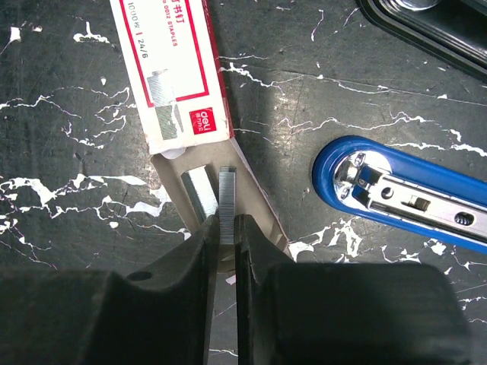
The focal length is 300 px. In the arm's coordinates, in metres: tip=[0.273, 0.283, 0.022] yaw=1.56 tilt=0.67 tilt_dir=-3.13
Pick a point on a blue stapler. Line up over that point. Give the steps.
Blue stapler: at (411, 190)
Going straight down, the gripper lands at: (227, 218)
Gap right in the picture ≈ 0.075 m
Gap up in the picture ≈ 0.021 m
Picture right, in the arm's axes = (cos(yaw), sin(yaw)) = (cos(1.56), sin(1.56)) = (0.011, 1.000)
Picture up, in the arm's axes = (-sin(yaw), cos(yaw)) = (-1.000, 0.011)
Move = gap right × picture right + gap up × picture up = 0.075 × (0.011, 1.000) + 0.021 × (-1.000, 0.011) = (-0.020, 0.075) m
New position = tip + move = (0.273, 0.283) + (-0.020, 0.075) = (0.253, 0.358) m
Distance to move = √((-0.020)² + 0.075²) = 0.078 m
Lined up before moving (within 0.02 m)? 0.078 ≥ 0.02, so no
